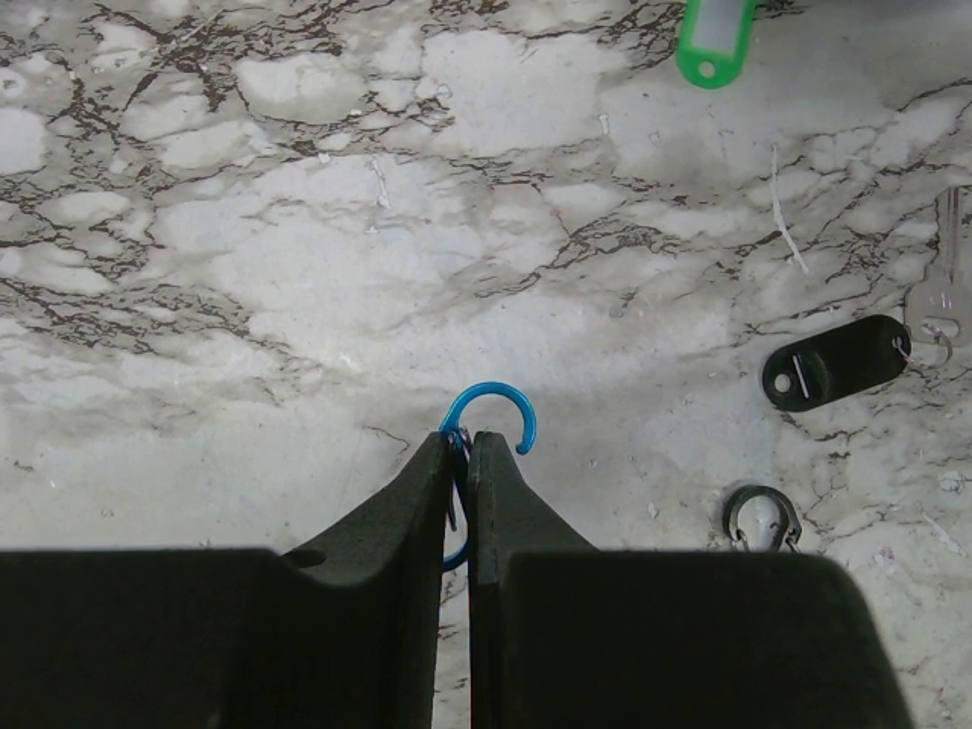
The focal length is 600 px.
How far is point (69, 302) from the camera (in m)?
0.181
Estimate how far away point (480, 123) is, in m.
0.189
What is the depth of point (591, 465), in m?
0.186
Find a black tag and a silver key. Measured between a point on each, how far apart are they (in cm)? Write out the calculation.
Black tag: pixel (836, 362), depth ≈ 18.8 cm
Silver key: pixel (945, 281), depth ≈ 19.4 cm
Offset in the image plane ≈ 4.8 cm
Depth offset = 19.4 - 18.8 = 0.6 cm
Straight-line distance = sqrt(offset in the image plane^2 + depth offset^2) = sqrt(4.8^2 + 0.6^2) = 4.8 cm
